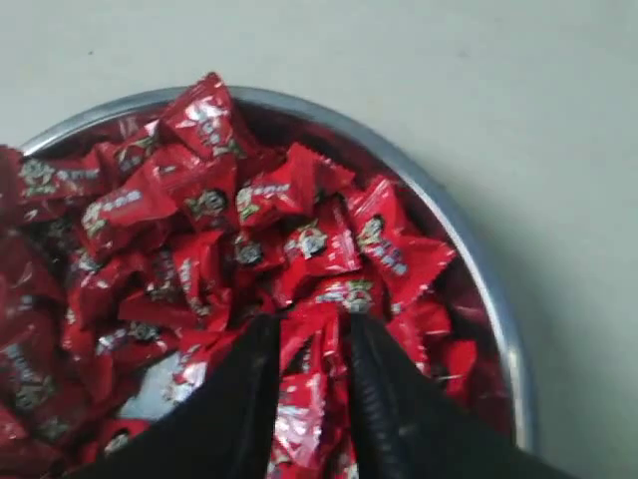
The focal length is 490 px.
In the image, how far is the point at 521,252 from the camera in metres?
0.207

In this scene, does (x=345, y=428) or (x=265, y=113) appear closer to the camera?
(x=345, y=428)

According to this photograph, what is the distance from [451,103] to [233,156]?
110 mm

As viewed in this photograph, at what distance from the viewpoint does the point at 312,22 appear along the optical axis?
26.1 cm

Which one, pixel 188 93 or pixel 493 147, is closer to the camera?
pixel 188 93

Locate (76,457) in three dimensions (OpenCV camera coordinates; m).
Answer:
(-0.091, 0.091, 0.188)

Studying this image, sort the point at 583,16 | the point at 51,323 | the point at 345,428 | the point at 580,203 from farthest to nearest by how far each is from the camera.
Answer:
the point at 583,16
the point at 580,203
the point at 51,323
the point at 345,428

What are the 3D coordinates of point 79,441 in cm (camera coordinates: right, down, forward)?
(-9.1, 8.6, 19.0)

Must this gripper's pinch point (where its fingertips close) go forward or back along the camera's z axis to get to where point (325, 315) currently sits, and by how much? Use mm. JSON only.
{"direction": "forward", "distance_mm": 64}

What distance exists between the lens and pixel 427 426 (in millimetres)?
71

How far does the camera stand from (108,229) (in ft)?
0.606

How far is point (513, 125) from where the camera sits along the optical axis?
0.228m

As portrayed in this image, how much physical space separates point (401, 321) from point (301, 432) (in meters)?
0.051

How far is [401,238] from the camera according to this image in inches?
6.98

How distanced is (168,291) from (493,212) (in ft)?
0.461

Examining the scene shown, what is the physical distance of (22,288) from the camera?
186 mm

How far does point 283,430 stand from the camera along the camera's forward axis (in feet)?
0.561

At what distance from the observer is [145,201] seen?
0.188m

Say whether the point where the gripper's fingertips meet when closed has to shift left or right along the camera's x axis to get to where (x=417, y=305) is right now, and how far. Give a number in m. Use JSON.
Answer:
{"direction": "right", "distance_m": 0.037}

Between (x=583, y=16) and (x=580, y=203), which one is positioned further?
(x=583, y=16)

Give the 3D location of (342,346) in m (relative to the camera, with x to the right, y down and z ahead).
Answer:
(0.009, 0.046, 0.178)

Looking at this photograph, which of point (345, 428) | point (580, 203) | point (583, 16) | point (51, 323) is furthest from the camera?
point (583, 16)

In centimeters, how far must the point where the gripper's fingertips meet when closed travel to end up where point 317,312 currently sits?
6.8

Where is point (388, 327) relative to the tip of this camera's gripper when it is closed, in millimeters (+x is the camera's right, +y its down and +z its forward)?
(26, 8, 57)

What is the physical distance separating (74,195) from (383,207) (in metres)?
0.118

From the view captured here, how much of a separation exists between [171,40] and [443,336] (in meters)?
0.204

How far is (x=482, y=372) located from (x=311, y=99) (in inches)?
5.80
